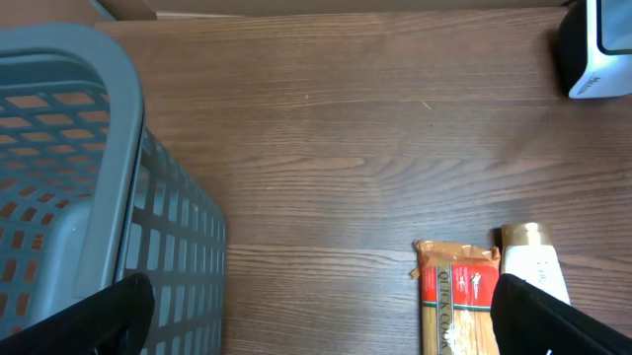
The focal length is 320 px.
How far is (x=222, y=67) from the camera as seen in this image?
0.512 metres

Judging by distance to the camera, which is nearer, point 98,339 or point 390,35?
point 98,339

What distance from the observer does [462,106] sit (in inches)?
17.78

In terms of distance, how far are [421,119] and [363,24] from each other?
189mm

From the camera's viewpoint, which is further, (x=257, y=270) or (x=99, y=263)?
(x=257, y=270)

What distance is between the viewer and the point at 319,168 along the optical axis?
44.4cm

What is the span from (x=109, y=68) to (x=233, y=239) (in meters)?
0.286

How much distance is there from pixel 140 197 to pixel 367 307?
0.936ft

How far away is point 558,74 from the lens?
45.2 cm

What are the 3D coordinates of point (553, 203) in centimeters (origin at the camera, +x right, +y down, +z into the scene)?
(29.6, 3.2, 39.9)

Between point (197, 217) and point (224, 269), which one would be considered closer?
point (197, 217)

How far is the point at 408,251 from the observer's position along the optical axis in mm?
398

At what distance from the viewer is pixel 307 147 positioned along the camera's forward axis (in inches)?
17.91

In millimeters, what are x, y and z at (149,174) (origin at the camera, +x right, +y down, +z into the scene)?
(-111, -3, 211)

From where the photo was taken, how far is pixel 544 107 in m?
0.439

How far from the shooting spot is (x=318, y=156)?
0.449 metres

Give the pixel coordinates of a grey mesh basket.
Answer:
(58,148)

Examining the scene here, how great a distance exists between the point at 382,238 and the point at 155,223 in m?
0.273
